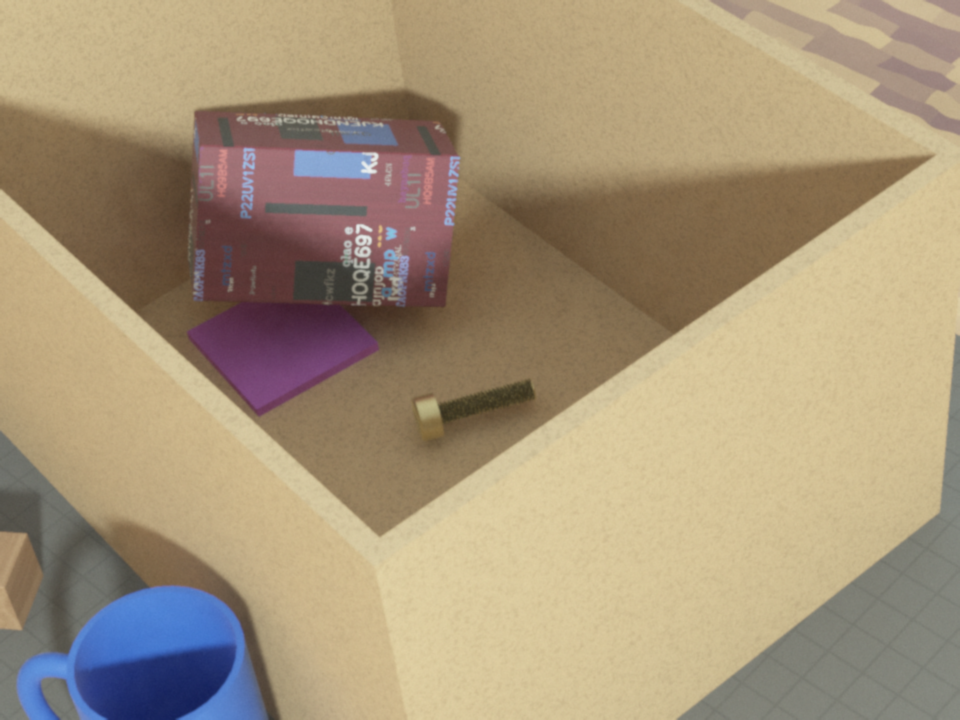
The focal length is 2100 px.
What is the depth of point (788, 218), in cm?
94.3
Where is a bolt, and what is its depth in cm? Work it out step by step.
Pixel: (466, 406)
Opposite edges: (415, 420), (533, 388)
Size in pixels = √((533 − 415)² + (420 − 388)²) = 122 px
Actual size ≈ 6.2 cm
Depth = focal length × actual size / size in pixels = 2100 × 6.2 / 122 = 106.7 cm
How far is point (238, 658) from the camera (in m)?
0.84
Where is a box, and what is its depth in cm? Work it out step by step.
Pixel: (320, 210)
Opposite edges: (190, 205), (453, 216)
Size in pixels = √((453 − 190)² + (216 − 205)²) = 263 px
Actual size ≈ 13.2 cm
Depth = focal length × actual size / size in pixels = 2100 × 13.2 / 263 = 105.4 cm
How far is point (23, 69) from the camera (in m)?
1.00
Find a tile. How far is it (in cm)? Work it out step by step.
Pixel: (280, 348)
Opposite edges: (221, 375), (342, 307)
Size in pixels = √((342 − 221)² + (375 − 307)²) = 139 px
Actual size ≈ 7.5 cm
Depth = focal length × actual size / size in pixels = 2100 × 7.5 / 139 = 113.3 cm
